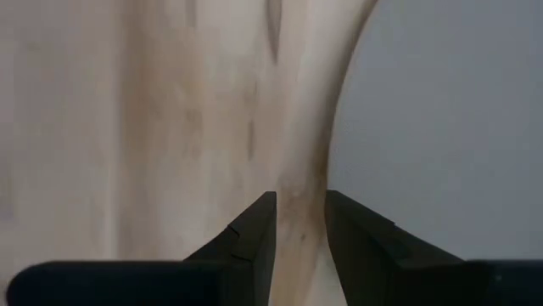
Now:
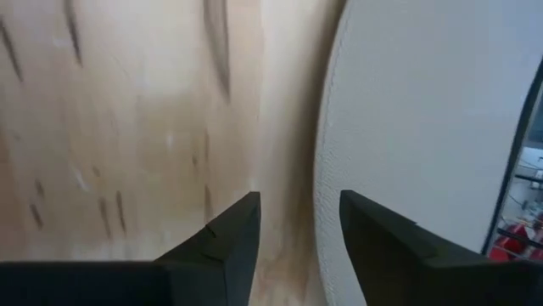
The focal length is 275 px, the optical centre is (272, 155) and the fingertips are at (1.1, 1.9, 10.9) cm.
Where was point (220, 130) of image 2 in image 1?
[267, 83]
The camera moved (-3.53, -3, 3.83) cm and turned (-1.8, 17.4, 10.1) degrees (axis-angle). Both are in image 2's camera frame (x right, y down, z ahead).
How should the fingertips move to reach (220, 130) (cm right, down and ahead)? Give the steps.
In image 1: (267, 83)
Lens distortion: small
Without the rotation = (267, 83) rotated by (1.8, -17.4, -10.1) degrees = (166, 79)
Disparity in x = 166 − 220 = -54 px
Pixels from centre = 166 − 272 = -106 px
Depth = (focal length × move right − pixels from centre × move ahead) / disparity = (275 × (-3.53) − (-106) × 3.83) / (-54) = (-970.75 − (-405.98)) / (-54) = -564.77 / (-54) = 10.5 cm
Right of the camera = (x − centre x) × depth / focal length = (220 − 272) × 10.5 / 275 = -2.0 cm
Down from the camera = (y − centre y) × depth / focal length = (130 − 155) × 10.5 / 275 = -1.0 cm
Offset = (right, down, depth) − fingertips = (-2.0, -1.0, 10.5) − (1.1, 1.9, 10.9) = (-3.1, -2.9, -0.4) cm
Between the fingers? no
